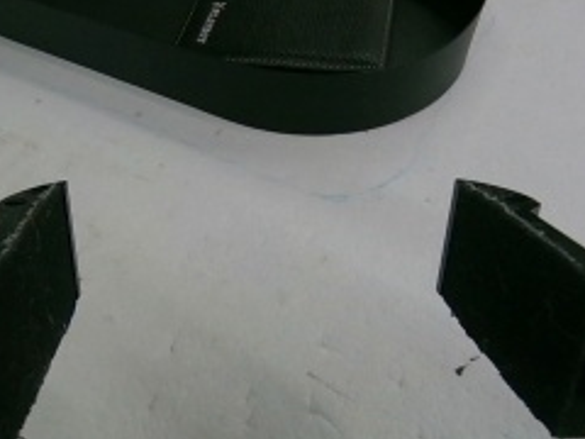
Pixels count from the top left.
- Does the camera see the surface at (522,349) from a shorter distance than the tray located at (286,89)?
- Yes
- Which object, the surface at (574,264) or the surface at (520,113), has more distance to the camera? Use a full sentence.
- Given the surface at (574,264) and the surface at (520,113), the farther one from the lens is the surface at (520,113).
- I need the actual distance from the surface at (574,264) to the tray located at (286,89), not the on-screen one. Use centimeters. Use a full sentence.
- The distance separating the surface at (574,264) and the tray located at (286,89) is roughly 14.4 centimeters.
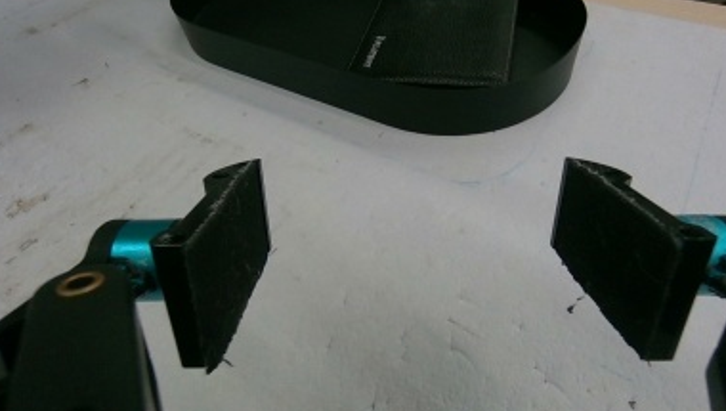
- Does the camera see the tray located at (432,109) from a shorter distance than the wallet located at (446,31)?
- Yes
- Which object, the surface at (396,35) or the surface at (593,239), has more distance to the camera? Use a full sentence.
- Given the surface at (396,35) and the surface at (593,239), the farther one from the lens is the surface at (396,35).
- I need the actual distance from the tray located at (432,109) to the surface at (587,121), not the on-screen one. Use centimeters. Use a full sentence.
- The distance separating the tray located at (432,109) and the surface at (587,121) is roughly 8.4 centimeters.
